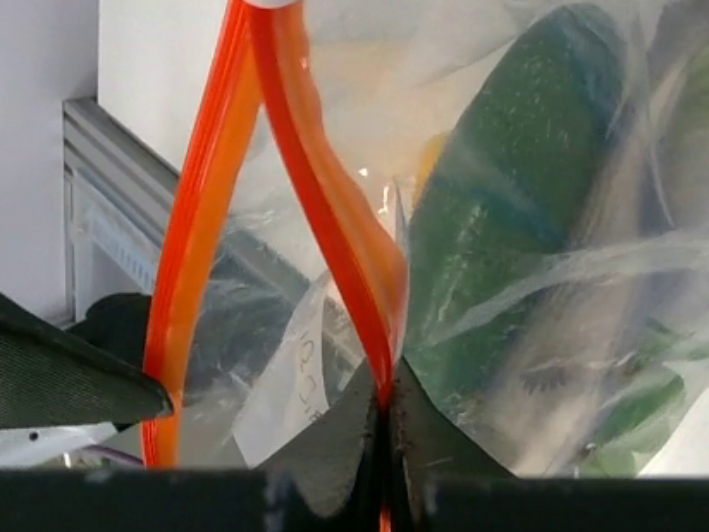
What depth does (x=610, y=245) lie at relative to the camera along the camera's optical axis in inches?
10.45

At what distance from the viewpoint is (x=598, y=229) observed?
0.861 ft

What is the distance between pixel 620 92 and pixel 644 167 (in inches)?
1.24

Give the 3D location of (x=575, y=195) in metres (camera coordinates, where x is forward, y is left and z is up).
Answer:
(0.255, -0.085, 0.027)

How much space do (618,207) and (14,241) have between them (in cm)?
68.4

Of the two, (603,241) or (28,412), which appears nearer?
(28,412)

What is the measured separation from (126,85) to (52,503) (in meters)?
0.612

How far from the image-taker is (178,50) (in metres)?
0.528

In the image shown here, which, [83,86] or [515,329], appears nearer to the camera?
[515,329]

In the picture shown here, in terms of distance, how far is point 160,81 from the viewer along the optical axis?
0.558 metres

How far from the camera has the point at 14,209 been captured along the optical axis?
0.731 m

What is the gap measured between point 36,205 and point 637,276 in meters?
0.665

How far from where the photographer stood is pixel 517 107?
24.8 centimetres

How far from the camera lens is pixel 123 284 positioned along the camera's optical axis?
71.7cm

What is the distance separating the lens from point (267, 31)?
0.144 metres

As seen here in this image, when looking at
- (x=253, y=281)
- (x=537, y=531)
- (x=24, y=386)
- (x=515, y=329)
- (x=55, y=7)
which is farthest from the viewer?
(x=55, y=7)

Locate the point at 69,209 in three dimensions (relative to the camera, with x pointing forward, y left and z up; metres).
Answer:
(0.749, 0.310, 0.061)
